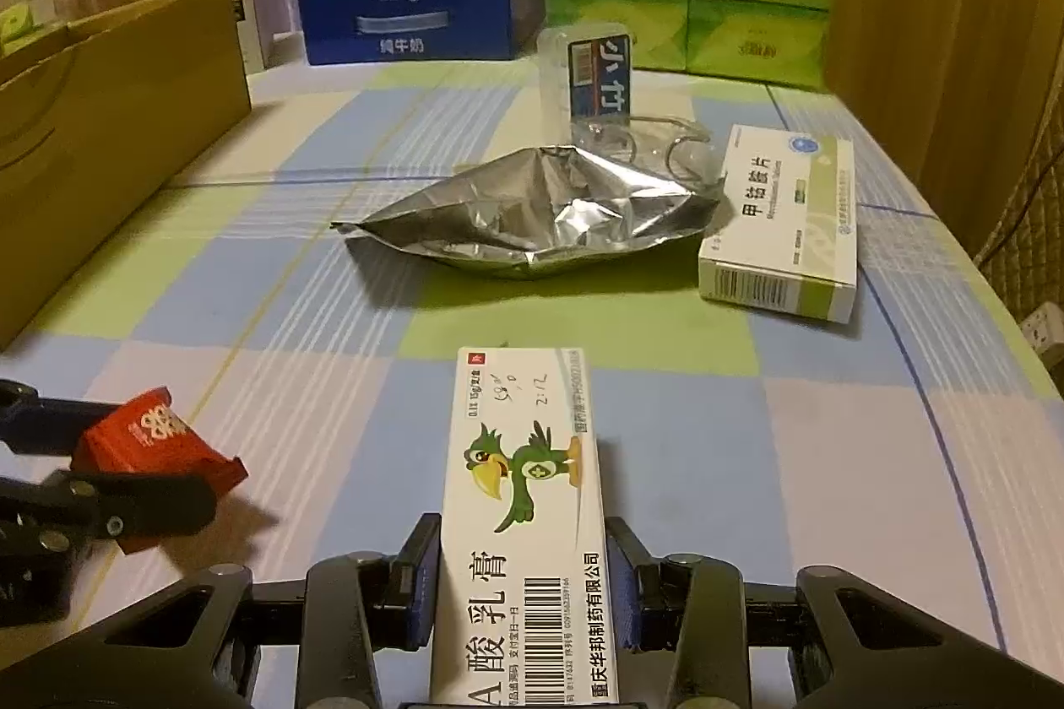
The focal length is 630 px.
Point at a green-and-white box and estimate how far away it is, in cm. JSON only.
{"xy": [779, 246], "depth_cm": 25.9}
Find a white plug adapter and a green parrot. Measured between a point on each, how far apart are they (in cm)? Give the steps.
White plug adapter: at (1046, 327), depth: about 54.9 cm
Green parrot: at (534, 460), depth: about 14.5 cm
Difference in the image plane: about 61.9 cm
Depth difference = 54.9 - 14.5 = 40.4 cm
Straight-line distance = sqrt(difference in the image plane^2 + depth difference^2) = sqrt(61.9^2 + 40.4^2) = 73.9 cm
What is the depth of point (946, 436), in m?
0.212
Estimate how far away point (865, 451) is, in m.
0.210
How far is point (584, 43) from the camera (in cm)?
34.0
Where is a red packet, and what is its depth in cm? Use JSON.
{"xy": [141, 437], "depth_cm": 16.8}
